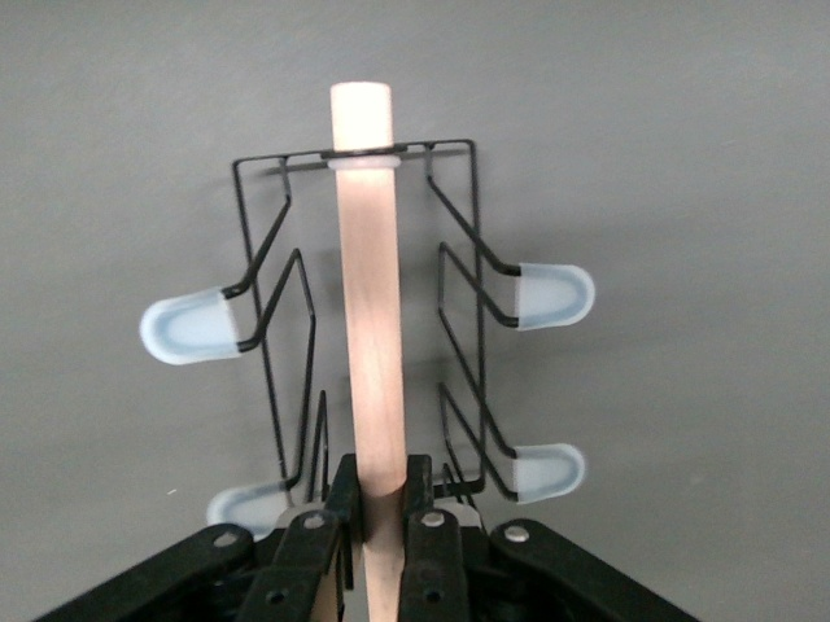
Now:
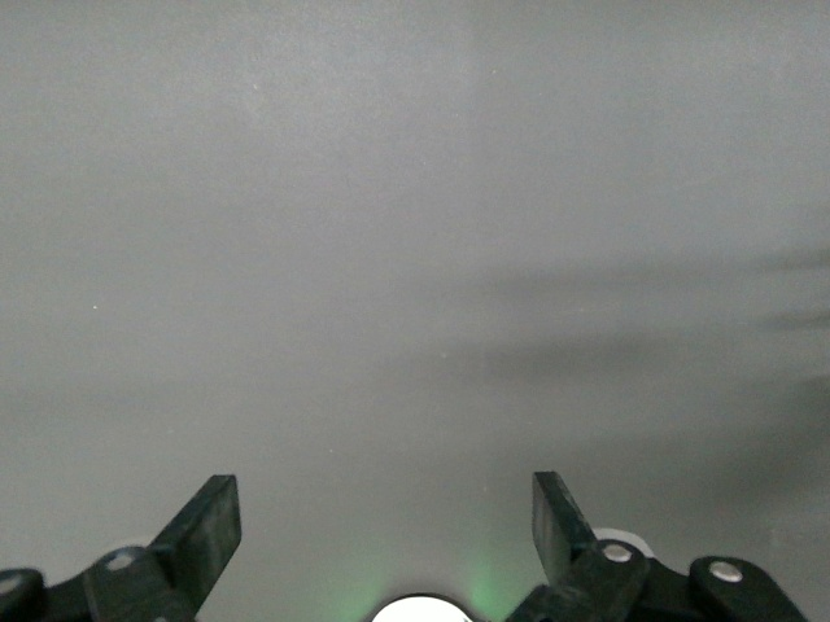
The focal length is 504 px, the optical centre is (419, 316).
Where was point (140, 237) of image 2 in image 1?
[243, 379]
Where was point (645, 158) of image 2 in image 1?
out of view
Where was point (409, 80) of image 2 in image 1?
[666, 97]
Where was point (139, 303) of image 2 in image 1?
[243, 478]
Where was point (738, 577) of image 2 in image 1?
on the gripper
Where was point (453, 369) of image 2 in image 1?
[710, 499]
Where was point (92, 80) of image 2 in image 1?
[155, 140]
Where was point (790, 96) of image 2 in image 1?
out of view
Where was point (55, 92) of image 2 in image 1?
[91, 166]
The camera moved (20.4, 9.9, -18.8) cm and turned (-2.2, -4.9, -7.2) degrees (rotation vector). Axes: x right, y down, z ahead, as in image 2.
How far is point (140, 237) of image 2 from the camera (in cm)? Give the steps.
Same point in image 1: (243, 379)
Lens distortion: small
Corrected for the turn = (243, 379) rotated by (2.2, 4.9, 7.2) degrees = (285, 339)
Shift in x = 285 − 140 = 145 px
Pixels from centre = 285 − 419 = -134 px
Depth = (focal length × move right − pixels from centre × move ahead) / shift = (504 × 20.4 − (-134) × (-18.8)) / 145 = (10281.6 − 2519.2) / 145 = 7762.4 / 145 = 53.5 cm
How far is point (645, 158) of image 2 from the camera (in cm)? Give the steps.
Same point in image 1: out of view, so can't triangulate
Depth ≈ 49.2 cm
